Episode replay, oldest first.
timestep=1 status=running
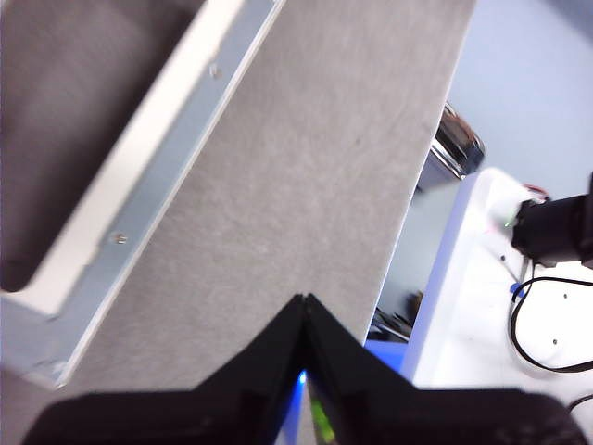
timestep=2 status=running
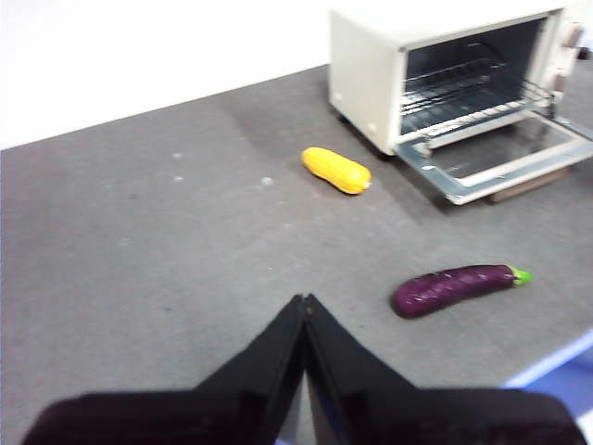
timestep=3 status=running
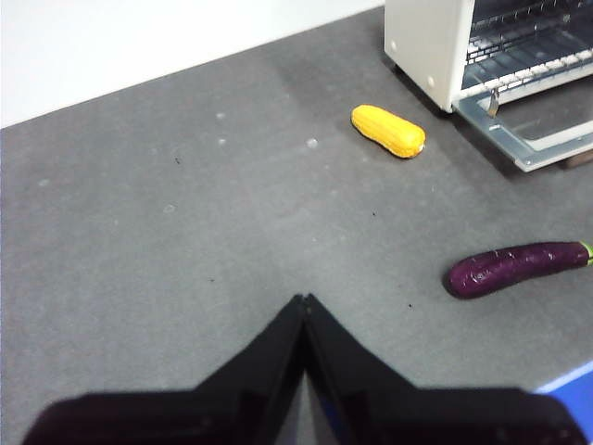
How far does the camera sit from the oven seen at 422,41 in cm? 59.4
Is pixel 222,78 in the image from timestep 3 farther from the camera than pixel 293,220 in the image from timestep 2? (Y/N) Y
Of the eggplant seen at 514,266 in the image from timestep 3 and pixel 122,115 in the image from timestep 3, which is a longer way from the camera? pixel 122,115 in the image from timestep 3
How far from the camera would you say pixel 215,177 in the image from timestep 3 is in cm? 62.0
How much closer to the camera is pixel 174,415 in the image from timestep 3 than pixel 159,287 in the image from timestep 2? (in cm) 47.8
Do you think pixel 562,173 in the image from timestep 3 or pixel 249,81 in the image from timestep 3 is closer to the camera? pixel 562,173 in the image from timestep 3
